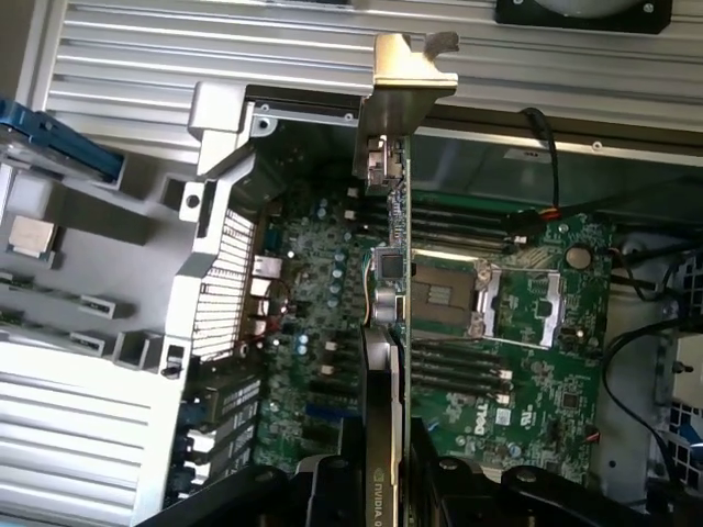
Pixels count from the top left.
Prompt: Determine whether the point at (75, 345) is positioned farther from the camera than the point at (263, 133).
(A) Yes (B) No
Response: (A)

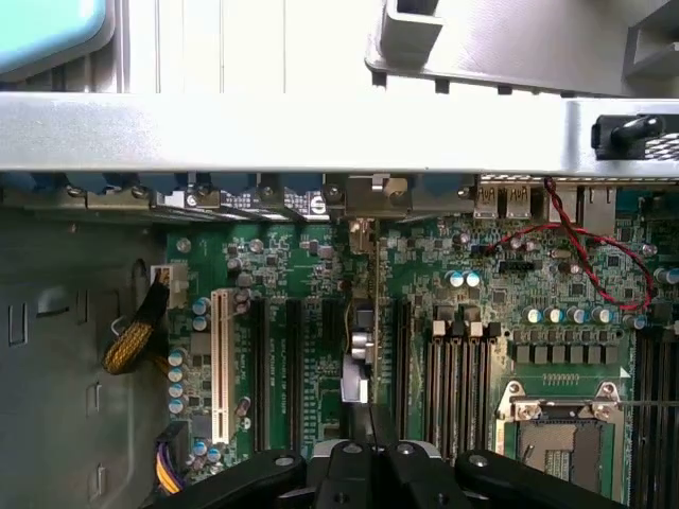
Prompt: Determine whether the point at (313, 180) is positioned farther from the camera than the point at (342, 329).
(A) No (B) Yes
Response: (A)

